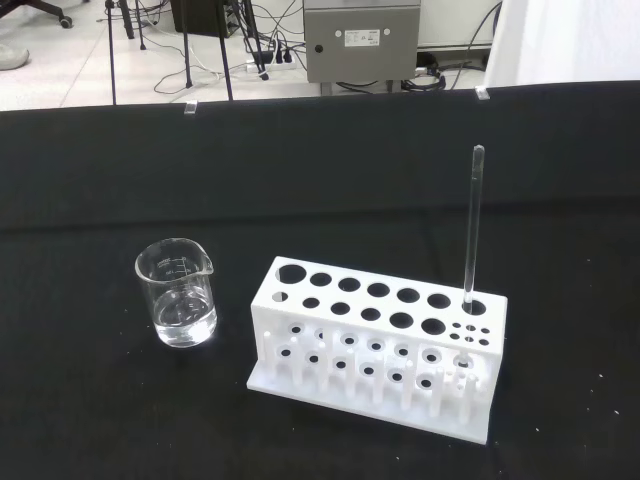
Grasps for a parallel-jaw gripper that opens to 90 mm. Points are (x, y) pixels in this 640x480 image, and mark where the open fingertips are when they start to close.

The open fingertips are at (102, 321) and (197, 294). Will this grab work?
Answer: No

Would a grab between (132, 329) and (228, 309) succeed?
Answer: No

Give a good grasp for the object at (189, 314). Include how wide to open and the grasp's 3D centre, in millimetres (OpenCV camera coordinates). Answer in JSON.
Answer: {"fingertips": [[131, 290], [220, 268]], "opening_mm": 90, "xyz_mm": [-148, 39, 621]}

